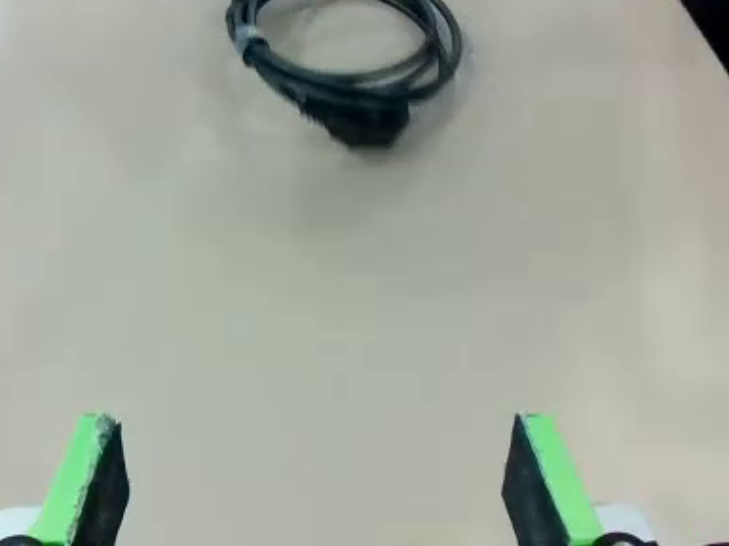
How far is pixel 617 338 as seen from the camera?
1.293ft

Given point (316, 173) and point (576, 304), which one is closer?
point (576, 304)

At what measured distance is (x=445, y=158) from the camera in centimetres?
43.1

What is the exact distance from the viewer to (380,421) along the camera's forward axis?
0.384 meters

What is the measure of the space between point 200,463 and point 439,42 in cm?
30.9

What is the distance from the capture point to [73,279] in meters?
0.414

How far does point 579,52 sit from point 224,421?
34.3 cm

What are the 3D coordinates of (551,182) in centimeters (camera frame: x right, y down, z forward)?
(12.0, -5.7, 42.5)

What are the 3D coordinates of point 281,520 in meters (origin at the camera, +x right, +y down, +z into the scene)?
(-0.044, 0.139, 0.367)

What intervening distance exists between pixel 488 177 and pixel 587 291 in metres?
0.094

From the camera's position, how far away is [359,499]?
37.0cm

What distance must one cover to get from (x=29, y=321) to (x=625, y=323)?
1.226 feet

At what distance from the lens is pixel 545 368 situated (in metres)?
0.390

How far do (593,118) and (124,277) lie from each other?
32.4 centimetres

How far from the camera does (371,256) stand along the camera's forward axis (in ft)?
1.356

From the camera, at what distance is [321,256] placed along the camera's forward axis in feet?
1.358

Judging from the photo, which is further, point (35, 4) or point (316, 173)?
point (35, 4)

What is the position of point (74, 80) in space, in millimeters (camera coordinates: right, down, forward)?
(-210, -143, 460)

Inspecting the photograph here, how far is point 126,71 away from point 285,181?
0.152 meters

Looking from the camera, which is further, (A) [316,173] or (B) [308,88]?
(A) [316,173]

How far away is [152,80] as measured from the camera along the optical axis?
1.497 ft

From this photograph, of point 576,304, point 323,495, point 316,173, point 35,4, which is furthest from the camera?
point 35,4

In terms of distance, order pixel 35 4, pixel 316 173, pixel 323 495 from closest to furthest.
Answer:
pixel 323 495 → pixel 316 173 → pixel 35 4
